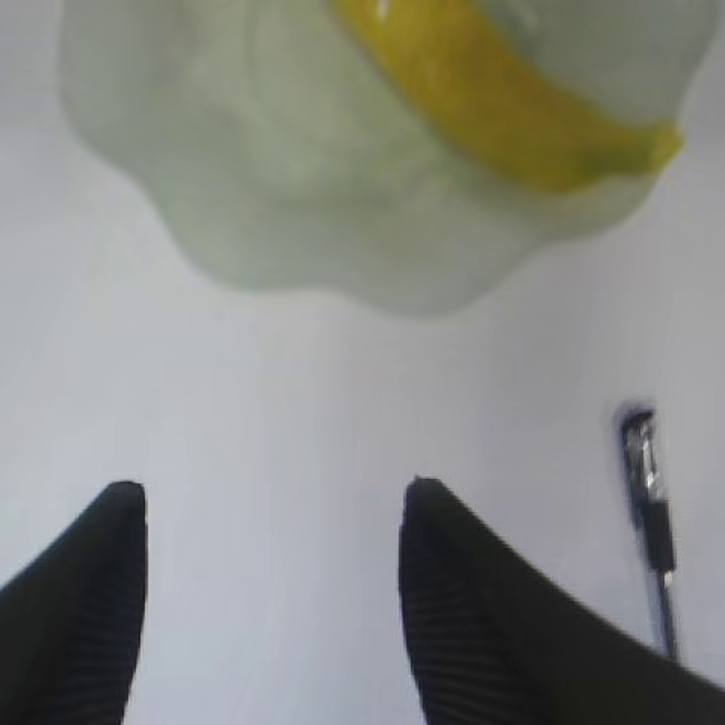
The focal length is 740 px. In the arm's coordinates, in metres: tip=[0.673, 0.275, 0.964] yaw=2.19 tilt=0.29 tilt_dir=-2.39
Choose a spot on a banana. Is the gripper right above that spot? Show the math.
Banana: at (488, 89)
Spot straight below the gripper: (285, 378)
Offset right in the image: about 0.068 m
Offset up in the image: about 0.104 m
Image right, in the arm's axes = (cos(yaw), sin(yaw)) = (cos(2.19), sin(2.19)) = (-0.580, 0.814)
Image up, in the arm's axes = (-sin(yaw), cos(yaw)) = (-0.814, -0.580)
Move = offset right * image right + offset up * image up = 0.068 * (-0.580, 0.814) + 0.104 * (-0.814, -0.580) = (-0.124, -0.005) m
Goal = tip + move = (0.673, 0.275) + (-0.124, -0.005) = (0.549, 0.270) m
Length of the move = sqrt((-0.124)^2 + (-0.005)^2) = 0.124 m
Lined up (within 0.02 m)? 0.124 >= 0.02, so no
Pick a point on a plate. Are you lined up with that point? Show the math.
Plate: at (230, 182)
Spot straight below the gripper: (285, 378)
Offset right in the image: about -0.022 m
Offset up in the image: about 0.078 m
Image right, in the arm's axes = (cos(yaw), sin(yaw)) = (cos(2.19), sin(2.19)) = (-0.580, 0.814)
Image up, in the arm's axes = (-sin(yaw), cos(yaw)) = (-0.814, -0.580)
Move = offset right * image right + offset up * image up = -0.022 * (-0.580, 0.814) + 0.078 * (-0.814, -0.580) = (-0.051, -0.063) m
Goal = tip + move = (0.673, 0.275) + (-0.051, -0.063) = (0.622, 0.212) m
Length of the move = sqrt((-0.051)^2 + (-0.063)^2) = 0.081 m
Lined up (within 0.02 m)? 0.081 >= 0.02, so no
